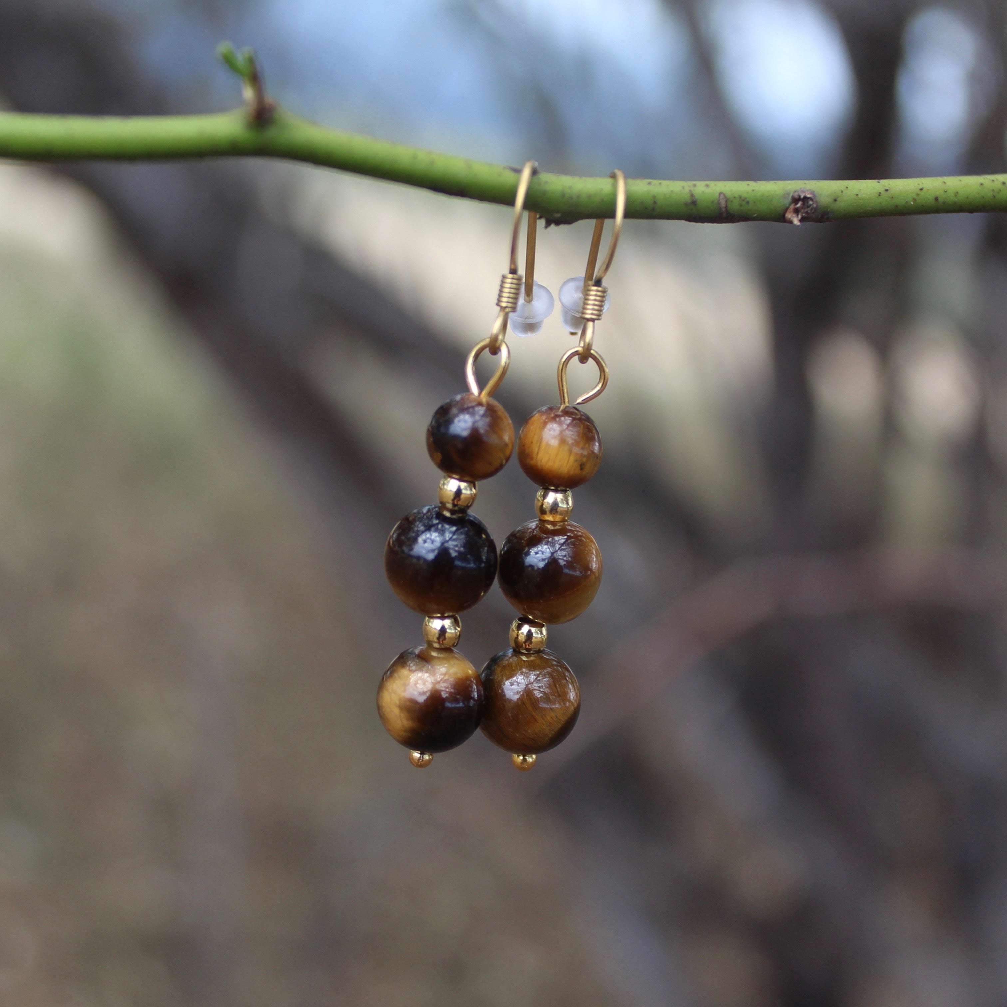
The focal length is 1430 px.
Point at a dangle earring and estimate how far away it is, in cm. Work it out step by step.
Location: (453, 544)
Endpoints: (413, 760), (529, 161)
Apparent size = sqrt((529 - 413)^2 + (760 - 161)^2) = 610 px
True size: about 4.5 cm
Depth = focal length * true size / apparent size = 1430 * 4.5 / 610 = 10.5 cm
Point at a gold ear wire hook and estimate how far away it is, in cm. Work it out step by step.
Location: (511, 274)
Endpoints: (496, 354), (530, 161)
Apparent size = sqrt((530 - 496)^2 + (354 - 161)^2) = 196 px
True size: about 1.4 cm
Depth = focal length * true size / apparent size = 1430 * 1.4 / 196 = 10.2 cm
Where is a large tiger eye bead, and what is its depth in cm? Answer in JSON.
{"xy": [440, 561], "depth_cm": 10.3}
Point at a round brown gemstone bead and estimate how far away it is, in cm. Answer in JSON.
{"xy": [529, 701], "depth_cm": 10.7}
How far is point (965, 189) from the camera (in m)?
0.091
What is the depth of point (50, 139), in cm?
8.4
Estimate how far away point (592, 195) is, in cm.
8.9
